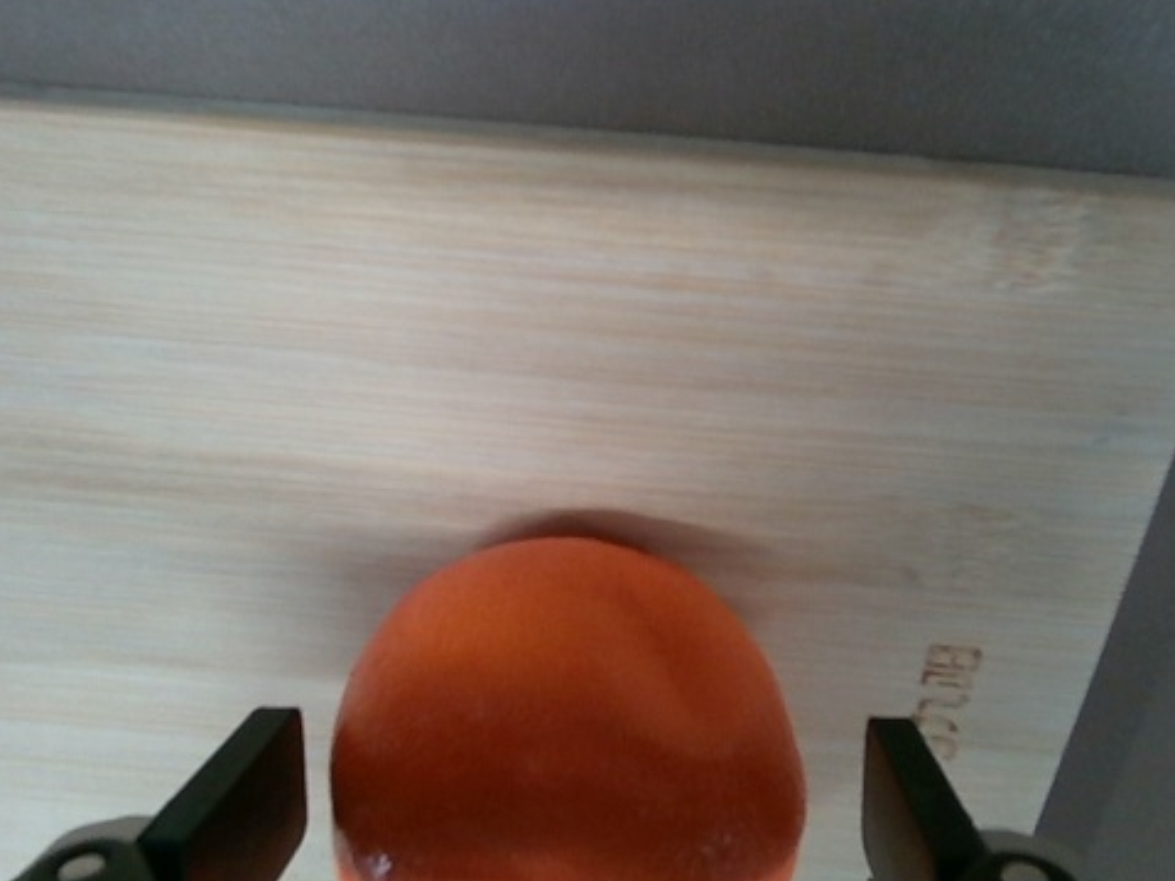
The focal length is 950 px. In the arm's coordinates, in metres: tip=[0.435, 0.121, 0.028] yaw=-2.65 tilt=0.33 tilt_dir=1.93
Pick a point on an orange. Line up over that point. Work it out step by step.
Orange: pixel (570, 791)
Spot straight below the gripper: (596, 686)
Gap right in the image ~ 0.003 m
Gap up in the image ~ 0.027 m, ignoring height (the point only appears below the landing spot because of the viewpoint)
Image right, in the arm's axes = (cos(yaw), sin(yaw)) = (cos(-2.65), sin(-2.65)) = (-0.882, -0.472)
Image up, in the arm's axes = (-sin(yaw), cos(yaw)) = (0.472, -0.882)
Move = gap right * image right + gap up * image up = 0.003 * (-0.882, -0.472) + 0.027 * (0.472, -0.882) = (0.010, -0.025) m
Goal = tip + move = (0.435, 0.121) + (0.010, -0.025) = (0.445, 0.096) m
Length of the move = sqrt(0.010**2 + (-0.025)**2) = 0.027 m
Lined up before moving (within 0.02 m)? 0.027 >= 0.02, so no
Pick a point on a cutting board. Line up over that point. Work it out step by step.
Cutting board: pixel (204, 379)
Spot straight below the gripper: (596, 686)
Gap right in the image ~ -0.063 m
Gap up in the image ~ 0.065 m
Image right, in the arm's axes = (cos(yaw), sin(yaw)) = (cos(-2.65), sin(-2.65)) = (-0.882, -0.472)
Image up, in the arm's axes = (-sin(yaw), cos(yaw)) = (0.472, -0.882)
Move = gap right * image right + gap up * image up = -0.063 * (-0.882, -0.472) + 0.065 * (0.472, -0.882) = (0.086, -0.028) m
Goal = tip + move = (0.435, 0.121) + (0.086, -0.028) = (0.521, 0.093) m
Length of the move = sqrt(0.086**2 + (-0.028)**2) = 0.090 m
Lined up before moving (within 0.02 m)? 0.090 >= 0.02, so no
